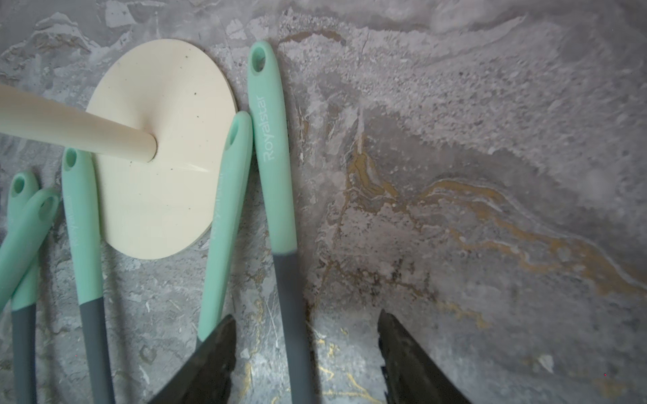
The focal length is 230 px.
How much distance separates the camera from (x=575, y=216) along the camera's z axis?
0.313ft

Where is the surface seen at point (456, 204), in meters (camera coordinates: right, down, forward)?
(0.070, 0.002, 0.108)

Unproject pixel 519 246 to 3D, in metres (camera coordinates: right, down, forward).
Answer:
(0.093, 0.020, 0.100)

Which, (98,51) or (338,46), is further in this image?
(98,51)

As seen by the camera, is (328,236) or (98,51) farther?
(98,51)

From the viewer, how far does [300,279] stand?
12.2 cm

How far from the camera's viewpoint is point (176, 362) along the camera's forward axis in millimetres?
147

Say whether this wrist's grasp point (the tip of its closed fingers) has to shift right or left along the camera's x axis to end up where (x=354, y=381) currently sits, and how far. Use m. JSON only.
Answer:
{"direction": "right", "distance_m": 0.022}

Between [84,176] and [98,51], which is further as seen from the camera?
[98,51]

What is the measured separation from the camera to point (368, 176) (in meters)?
0.119

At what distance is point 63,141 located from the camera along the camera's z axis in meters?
0.112

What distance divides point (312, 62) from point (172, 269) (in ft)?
0.497

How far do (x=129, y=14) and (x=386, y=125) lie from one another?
0.212 meters

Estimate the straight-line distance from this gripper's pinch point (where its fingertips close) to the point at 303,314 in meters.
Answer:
0.027

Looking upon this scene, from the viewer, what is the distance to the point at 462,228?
10.7 centimetres

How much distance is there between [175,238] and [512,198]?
0.185 meters

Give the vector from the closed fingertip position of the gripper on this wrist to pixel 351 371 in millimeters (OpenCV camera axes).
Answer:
(21, 33, 22)

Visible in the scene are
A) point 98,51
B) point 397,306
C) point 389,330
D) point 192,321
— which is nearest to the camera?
point 389,330

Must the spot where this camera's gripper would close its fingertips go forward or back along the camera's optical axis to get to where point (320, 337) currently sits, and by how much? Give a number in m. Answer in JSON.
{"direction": "forward", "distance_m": 0.027}

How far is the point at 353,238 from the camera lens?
0.395 feet

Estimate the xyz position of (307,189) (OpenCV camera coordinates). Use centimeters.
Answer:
(-0.2, -0.5, 12.8)

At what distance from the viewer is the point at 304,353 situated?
0.118m

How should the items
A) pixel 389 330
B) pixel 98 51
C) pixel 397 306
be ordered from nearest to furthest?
1. pixel 389 330
2. pixel 397 306
3. pixel 98 51

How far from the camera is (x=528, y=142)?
10.1 centimetres

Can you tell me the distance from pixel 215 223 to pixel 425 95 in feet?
0.417

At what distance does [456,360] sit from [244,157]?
0.462 ft

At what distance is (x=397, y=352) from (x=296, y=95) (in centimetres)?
12.6
